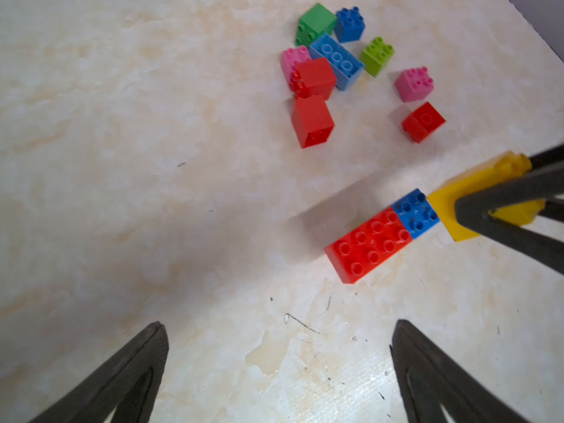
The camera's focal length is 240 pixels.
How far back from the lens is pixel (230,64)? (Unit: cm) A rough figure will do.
~29 cm
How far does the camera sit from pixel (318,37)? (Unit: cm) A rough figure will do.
~28 cm
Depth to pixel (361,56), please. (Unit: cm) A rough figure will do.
~30 cm
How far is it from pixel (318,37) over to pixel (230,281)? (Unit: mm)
~283 mm
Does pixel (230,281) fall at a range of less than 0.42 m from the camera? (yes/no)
Yes
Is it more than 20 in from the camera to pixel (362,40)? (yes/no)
No
